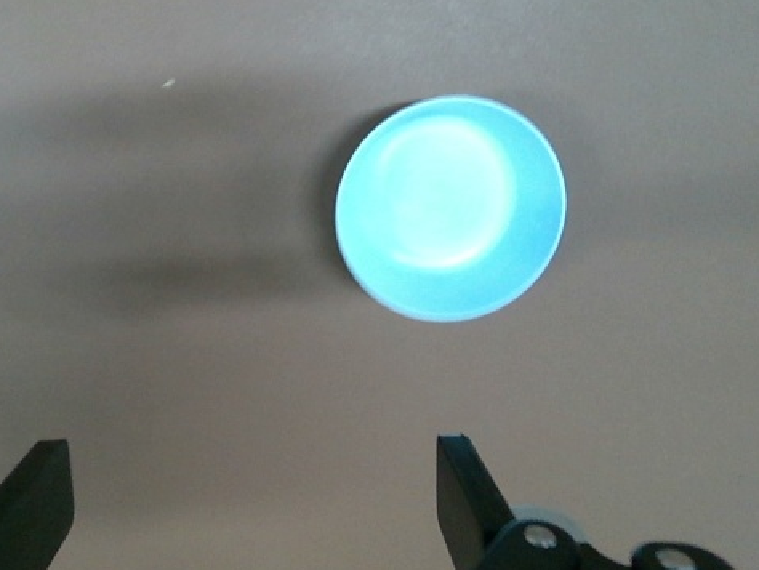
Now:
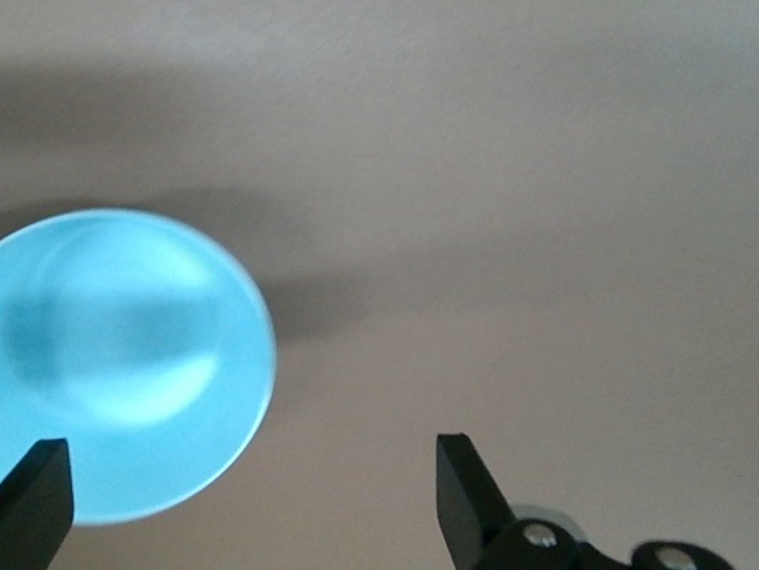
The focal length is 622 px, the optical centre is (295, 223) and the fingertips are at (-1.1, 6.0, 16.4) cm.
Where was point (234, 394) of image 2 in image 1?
[523, 247]
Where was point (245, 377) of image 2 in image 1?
[533, 233]
